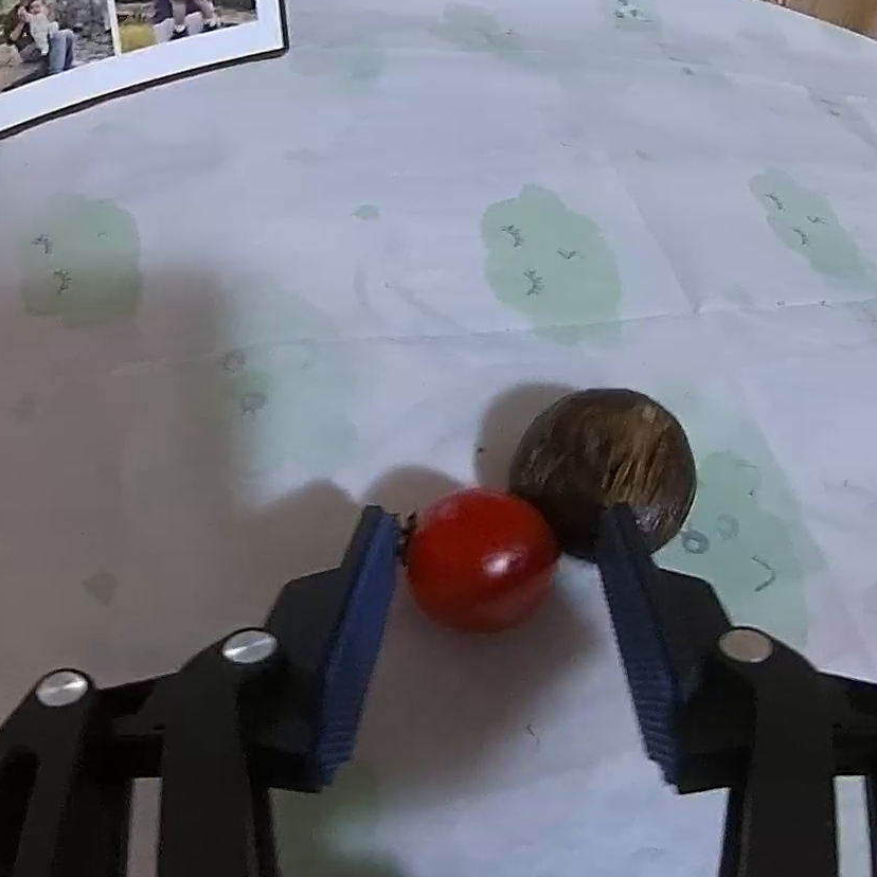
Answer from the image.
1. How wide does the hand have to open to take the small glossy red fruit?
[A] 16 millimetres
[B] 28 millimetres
B
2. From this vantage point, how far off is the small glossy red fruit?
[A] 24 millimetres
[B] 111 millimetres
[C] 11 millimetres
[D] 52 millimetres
B
